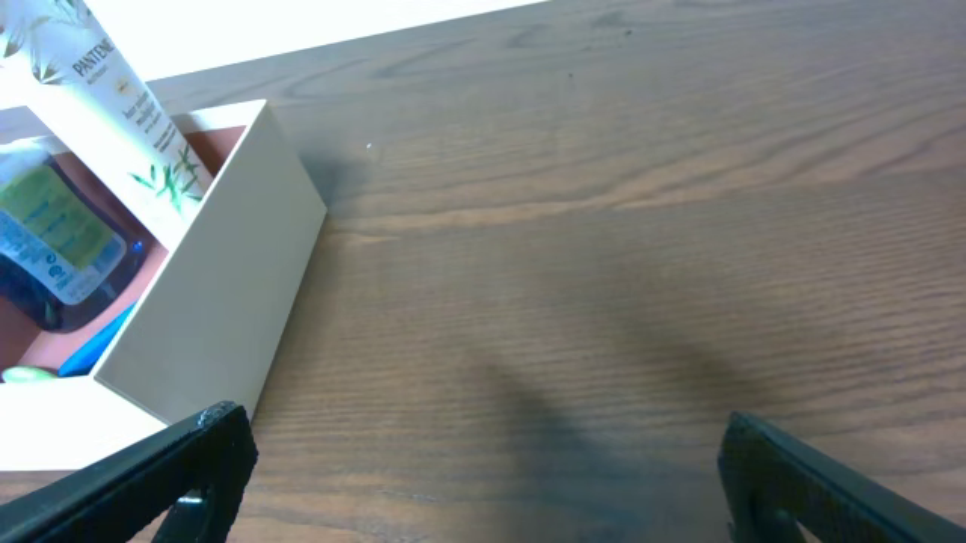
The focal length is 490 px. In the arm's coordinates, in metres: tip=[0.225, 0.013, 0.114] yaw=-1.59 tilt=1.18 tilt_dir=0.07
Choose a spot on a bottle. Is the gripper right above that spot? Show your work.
Bottle: pixel (71, 257)
Spot straight below the gripper: below the image
Offset right in the image ≈ -0.283 m
Offset up in the image ≈ 0.176 m
Image right, in the arm's axes = (cos(yaw), sin(yaw)) = (cos(-1.59), sin(-1.59)) = (-0.019, -1.000)
Image up, in the arm's axes = (-sin(yaw), cos(yaw)) = (1.000, -0.019)
Move = offset right * image right + offset up * image up = -0.283 * (-0.019, -1.000) + 0.176 * (1.000, -0.019) = (0.181, 0.280) m
New position = tip + move = (0.225, 0.013) + (0.181, 0.280) = (0.406, 0.293) m
Distance to move = sqrt(0.181^2 + 0.280^2) = 0.333 m
Lined up (within 0.02 m)? 0.333 >= 0.02, so no
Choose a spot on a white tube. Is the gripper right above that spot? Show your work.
White tube: pixel (65, 67)
Spot straight below the gripper: below the image
Offset right in the image ≈ -0.192 m
Offset up in the image ≈ 0.184 m
Image right, in the arm's axes = (cos(yaw), sin(yaw)) = (cos(-1.59), sin(-1.59)) = (-0.019, -1.000)
Image up, in the arm's axes = (-sin(yaw), cos(yaw)) = (1.000, -0.019)
Move = offset right * image right + offset up * image up = -0.192 * (-0.019, -1.000) + 0.184 * (1.000, -0.019) = (0.188, 0.189) m
New position = tip + move = (0.225, 0.013) + (0.188, 0.189) = (0.413, 0.202) m
Distance to move = sqrt(0.188^2 + 0.189^2) = 0.267 m
Lined up (within 0.02 m)? 0.267 >= 0.02, so no
